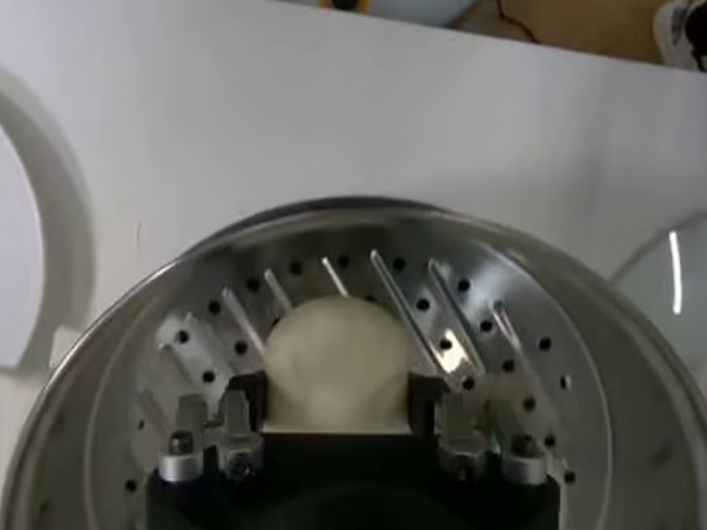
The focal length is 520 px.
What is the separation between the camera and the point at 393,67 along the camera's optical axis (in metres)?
0.405

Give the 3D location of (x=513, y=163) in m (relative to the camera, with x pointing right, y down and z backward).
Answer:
(0.127, -0.082, -0.426)

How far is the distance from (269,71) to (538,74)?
8.49 inches

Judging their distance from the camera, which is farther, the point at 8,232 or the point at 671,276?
the point at 671,276

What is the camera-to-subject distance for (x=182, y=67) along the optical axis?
0.372 meters

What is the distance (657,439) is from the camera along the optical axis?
0.250m

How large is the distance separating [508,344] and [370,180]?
179 mm

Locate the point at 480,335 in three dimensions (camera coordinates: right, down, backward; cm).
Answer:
(6.7, 3.8, -28.4)

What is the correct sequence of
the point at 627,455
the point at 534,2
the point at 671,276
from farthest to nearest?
the point at 534,2 → the point at 671,276 → the point at 627,455

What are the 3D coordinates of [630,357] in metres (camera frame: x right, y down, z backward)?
(0.127, 0.043, -0.249)

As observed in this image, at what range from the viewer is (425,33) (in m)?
0.409

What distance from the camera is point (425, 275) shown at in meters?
0.275

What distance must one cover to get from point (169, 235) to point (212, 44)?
147 mm

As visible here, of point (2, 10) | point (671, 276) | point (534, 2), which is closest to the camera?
point (2, 10)

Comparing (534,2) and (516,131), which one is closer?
(516,131)

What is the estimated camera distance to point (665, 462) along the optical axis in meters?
0.248

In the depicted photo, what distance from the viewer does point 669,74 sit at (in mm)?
444

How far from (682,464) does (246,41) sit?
14.54 inches

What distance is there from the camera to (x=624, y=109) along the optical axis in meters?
0.436

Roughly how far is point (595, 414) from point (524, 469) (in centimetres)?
15.3

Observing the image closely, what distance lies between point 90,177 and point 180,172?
6.7 cm

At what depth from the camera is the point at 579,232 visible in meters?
0.440

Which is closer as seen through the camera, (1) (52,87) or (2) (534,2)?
(1) (52,87)
